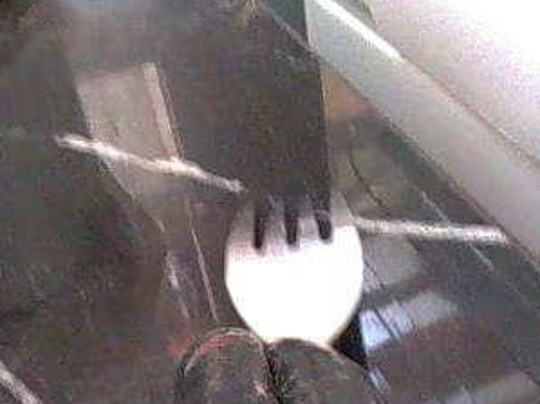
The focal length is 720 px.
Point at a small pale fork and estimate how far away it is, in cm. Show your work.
Location: (291, 271)
Opposite edges: (224, 269), (363, 269)
Apparent size = 363 − 224 = 139 px
Real size ≈ 2.8 cm
Distance = focal length × real size ÷ apparent size = 720 × 2.8 ÷ 139 = 14.5 cm
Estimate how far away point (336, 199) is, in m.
0.164
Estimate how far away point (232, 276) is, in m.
0.149
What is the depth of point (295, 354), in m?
0.089
